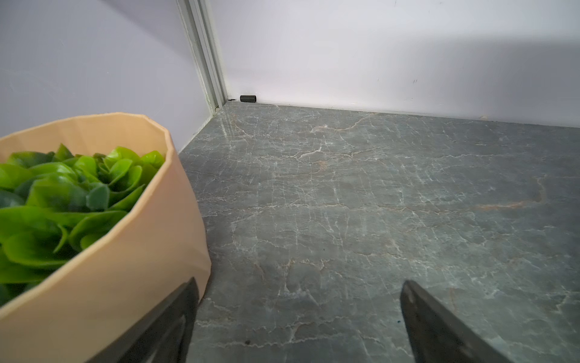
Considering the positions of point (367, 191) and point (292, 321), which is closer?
point (292, 321)

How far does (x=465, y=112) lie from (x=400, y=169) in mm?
237

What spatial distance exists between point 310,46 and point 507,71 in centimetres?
33.2

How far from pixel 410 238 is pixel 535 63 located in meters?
0.37

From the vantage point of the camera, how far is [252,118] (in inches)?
15.05

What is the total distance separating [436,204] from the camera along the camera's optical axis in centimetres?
23.5

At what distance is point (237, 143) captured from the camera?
12.99 inches

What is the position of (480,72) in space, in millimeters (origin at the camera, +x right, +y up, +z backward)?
(319, 170, -348)

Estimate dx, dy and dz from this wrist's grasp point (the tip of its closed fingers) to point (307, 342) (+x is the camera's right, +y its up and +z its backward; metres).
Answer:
(0.011, -0.064, -0.059)

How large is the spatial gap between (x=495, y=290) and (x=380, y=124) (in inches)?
9.89

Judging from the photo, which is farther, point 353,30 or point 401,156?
point 353,30

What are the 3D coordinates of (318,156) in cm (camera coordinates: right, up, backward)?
(3.6, 3.1, -30.2)

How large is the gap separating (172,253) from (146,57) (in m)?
0.31

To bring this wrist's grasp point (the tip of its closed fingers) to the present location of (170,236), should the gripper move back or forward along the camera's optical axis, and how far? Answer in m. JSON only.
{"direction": "forward", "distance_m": 0.019}

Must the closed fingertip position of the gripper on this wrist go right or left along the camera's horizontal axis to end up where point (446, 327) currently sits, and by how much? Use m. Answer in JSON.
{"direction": "right", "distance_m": 0.051}

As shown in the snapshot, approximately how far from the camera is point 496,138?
0.32m

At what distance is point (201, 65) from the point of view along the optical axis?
0.41 meters

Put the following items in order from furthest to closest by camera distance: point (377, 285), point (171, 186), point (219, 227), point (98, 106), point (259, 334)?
point (98, 106) → point (219, 227) → point (377, 285) → point (259, 334) → point (171, 186)

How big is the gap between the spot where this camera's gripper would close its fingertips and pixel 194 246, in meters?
0.09

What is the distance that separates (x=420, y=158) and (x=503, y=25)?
234 mm

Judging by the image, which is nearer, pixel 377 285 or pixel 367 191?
pixel 377 285

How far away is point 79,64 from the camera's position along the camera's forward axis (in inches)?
8.87

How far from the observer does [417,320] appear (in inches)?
3.23

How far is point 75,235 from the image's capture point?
0.08 metres

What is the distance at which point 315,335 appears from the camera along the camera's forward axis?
15.6 cm

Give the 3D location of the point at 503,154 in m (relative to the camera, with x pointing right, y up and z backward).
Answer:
(0.299, 0.032, -0.290)

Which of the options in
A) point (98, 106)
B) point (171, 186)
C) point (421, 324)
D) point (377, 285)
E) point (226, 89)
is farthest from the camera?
point (226, 89)
